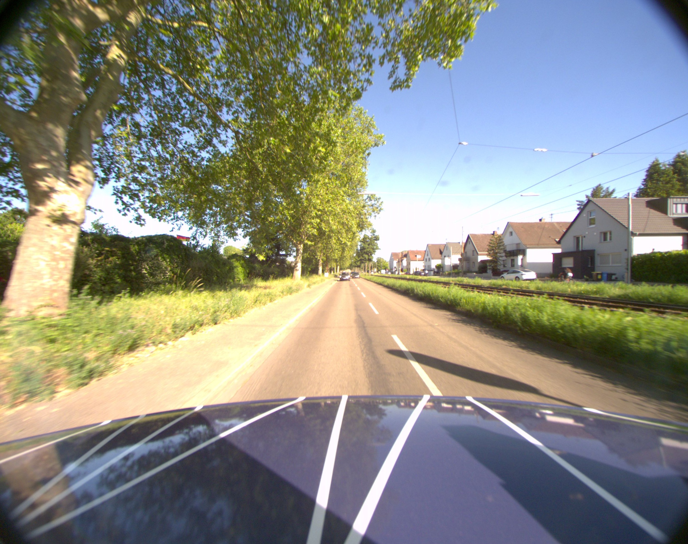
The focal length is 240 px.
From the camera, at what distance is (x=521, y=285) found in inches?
743

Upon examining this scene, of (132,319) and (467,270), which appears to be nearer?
(132,319)

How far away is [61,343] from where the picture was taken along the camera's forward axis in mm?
3487

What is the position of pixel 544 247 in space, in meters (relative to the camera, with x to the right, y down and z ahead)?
(33.30, -4.53, 40.50)

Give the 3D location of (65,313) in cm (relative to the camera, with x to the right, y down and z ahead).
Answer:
(-455, 64, 393)

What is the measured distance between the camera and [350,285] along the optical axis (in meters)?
27.8

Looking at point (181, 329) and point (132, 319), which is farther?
point (132, 319)

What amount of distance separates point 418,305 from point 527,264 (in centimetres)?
4040

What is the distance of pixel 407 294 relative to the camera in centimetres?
1516

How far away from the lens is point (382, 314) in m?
9.23

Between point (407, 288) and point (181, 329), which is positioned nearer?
point (181, 329)

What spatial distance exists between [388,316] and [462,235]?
165 feet

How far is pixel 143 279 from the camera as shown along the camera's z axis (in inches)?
467

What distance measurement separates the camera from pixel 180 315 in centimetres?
601

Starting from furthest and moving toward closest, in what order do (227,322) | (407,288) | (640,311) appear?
(407,288), (640,311), (227,322)

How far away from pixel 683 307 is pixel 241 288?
65.9 feet

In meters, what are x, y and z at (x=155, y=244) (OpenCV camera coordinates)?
(-10.34, -1.65, 13.18)

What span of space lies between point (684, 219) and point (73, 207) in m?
46.6

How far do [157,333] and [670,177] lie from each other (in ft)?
208

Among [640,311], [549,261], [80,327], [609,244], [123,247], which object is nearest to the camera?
[80,327]

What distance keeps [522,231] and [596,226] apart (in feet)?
43.8

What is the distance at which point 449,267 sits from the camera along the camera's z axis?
2760 inches

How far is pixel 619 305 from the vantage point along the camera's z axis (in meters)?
10.7
